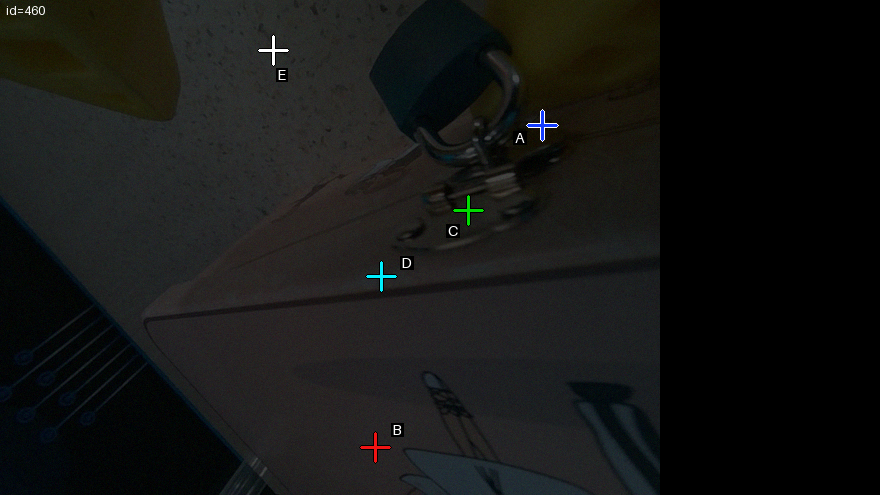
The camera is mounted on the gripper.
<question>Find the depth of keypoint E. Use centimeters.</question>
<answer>14.4</answer>
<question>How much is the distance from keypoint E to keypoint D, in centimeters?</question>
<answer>11.6</answer>
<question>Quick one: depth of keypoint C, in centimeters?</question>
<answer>6.1</answer>
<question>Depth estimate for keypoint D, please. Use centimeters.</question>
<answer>6.1</answer>
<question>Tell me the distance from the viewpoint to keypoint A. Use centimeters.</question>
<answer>7.3</answer>
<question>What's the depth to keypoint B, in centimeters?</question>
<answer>9.3</answer>
